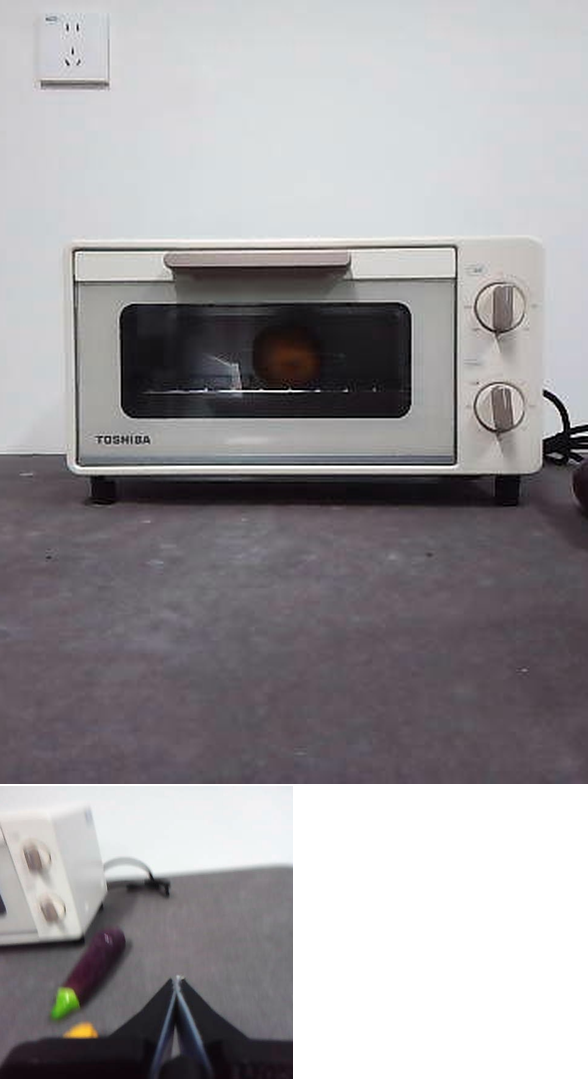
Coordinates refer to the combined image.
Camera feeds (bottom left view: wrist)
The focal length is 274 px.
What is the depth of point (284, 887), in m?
0.630
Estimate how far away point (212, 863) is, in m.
0.787
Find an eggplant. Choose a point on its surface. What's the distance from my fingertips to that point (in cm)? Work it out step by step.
Where the fingertips would meet: pixel (178, 984), depth: about 13.4 cm
Eggplant: pixel (92, 969), depth: about 33.9 cm
Ahead = object depth - fingertip depth = 33.9 - 13.4 = 20.5 cm
Right of the fingertips: about -10.7 cm
Down from the fingertips: about 2.1 cm
Distance = sqrt(ahead^2 + right^2 + down^2) = sqrt(20.5^2 + (-10.7)^2 + 2.1^2) = 23.2 cm
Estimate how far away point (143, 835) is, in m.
0.730
